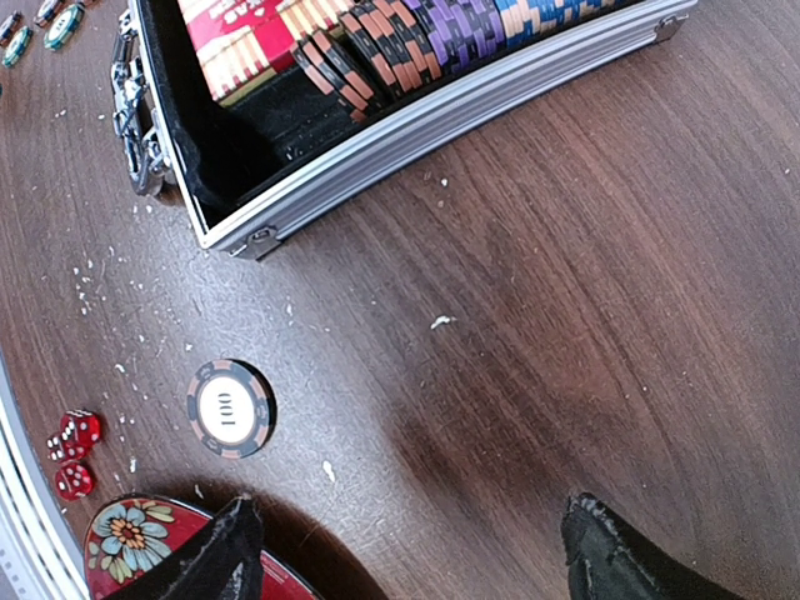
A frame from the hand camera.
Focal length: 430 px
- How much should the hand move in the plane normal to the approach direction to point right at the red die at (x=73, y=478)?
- Go 0.172 metres to the left and 0.061 metres down.
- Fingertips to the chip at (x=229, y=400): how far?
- I'd put it at 0.093 metres.
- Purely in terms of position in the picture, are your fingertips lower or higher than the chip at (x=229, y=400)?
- The fingertips are lower in the picture.
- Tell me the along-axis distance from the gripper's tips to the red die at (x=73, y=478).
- 0.043 metres along the approach axis.
